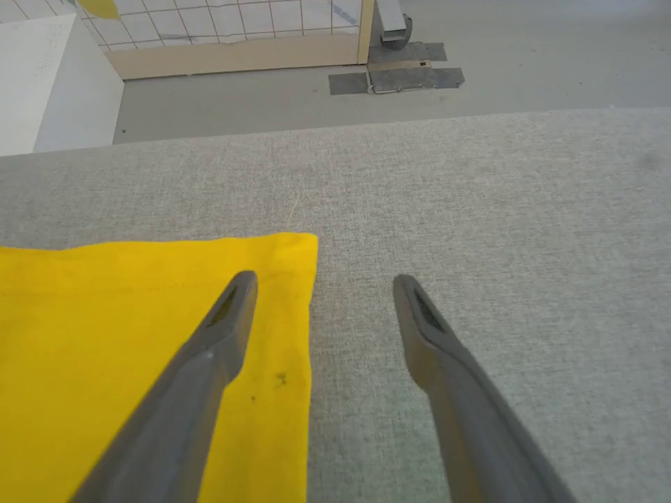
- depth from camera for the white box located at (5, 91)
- 46.3 cm
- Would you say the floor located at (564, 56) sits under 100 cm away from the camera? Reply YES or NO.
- YES
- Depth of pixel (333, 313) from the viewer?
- 14.2 cm
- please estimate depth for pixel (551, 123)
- 19.2 cm
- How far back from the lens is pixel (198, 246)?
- 15.6 cm
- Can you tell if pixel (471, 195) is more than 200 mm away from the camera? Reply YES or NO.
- NO
